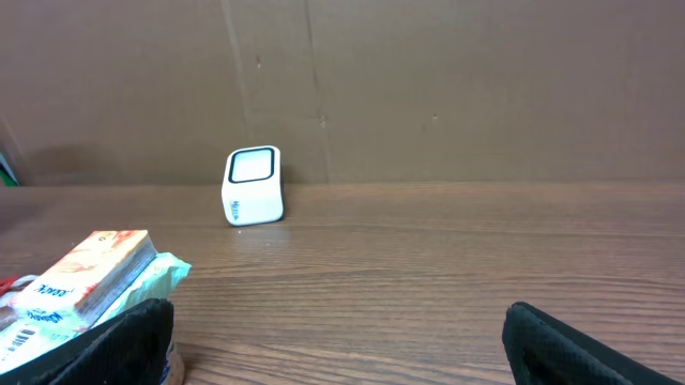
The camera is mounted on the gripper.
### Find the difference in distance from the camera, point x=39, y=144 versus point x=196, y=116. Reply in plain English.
Taking point x=196, y=116 as the reference, point x=39, y=144 is farther away by 12.8 cm.

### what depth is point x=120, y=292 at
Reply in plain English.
As far as I can tell, point x=120, y=292 is 23.9 cm from the camera.

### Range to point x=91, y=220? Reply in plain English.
The estimated depth of point x=91, y=220 from the camera is 61.4 cm.

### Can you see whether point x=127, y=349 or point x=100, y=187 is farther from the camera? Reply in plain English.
For point x=127, y=349 versus point x=100, y=187, the deeper object is point x=100, y=187.

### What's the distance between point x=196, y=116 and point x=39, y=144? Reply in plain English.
Going straight from point x=196, y=116 to point x=39, y=144 covers 44.1 cm.

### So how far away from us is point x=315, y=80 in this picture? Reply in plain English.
The photo places point x=315, y=80 at a depth of 59.0 cm.

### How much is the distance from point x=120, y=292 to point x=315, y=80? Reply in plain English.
A straight line from point x=120, y=292 to point x=315, y=80 would be 45.0 cm long.

